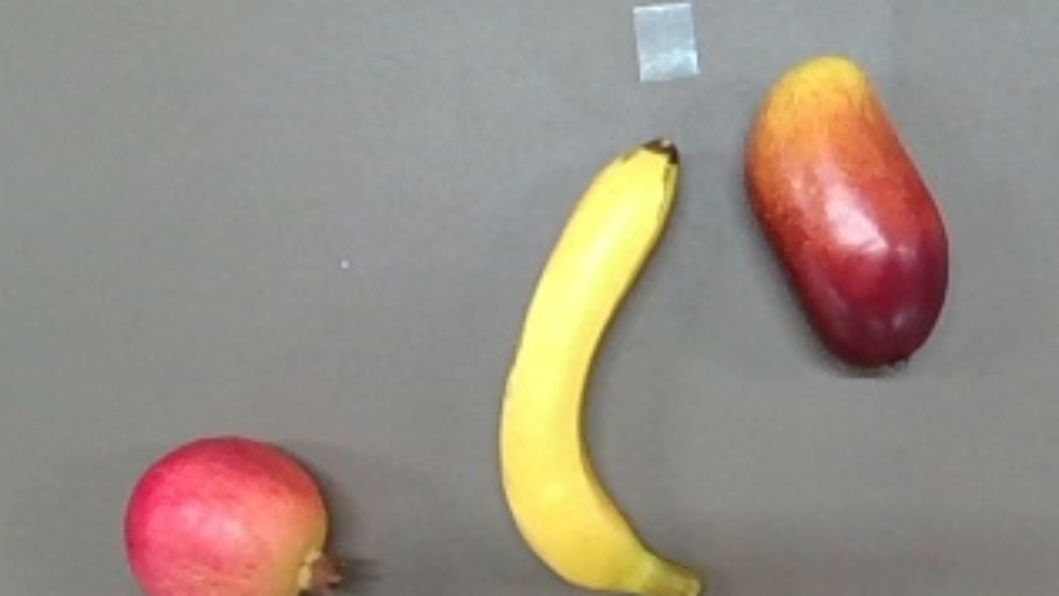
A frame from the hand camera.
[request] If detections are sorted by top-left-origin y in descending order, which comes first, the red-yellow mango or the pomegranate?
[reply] The pomegranate.
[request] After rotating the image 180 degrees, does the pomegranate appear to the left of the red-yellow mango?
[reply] No.
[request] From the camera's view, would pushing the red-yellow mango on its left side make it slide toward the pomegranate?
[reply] No.
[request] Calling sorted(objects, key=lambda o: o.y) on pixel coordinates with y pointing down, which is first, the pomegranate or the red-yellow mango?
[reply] The red-yellow mango.
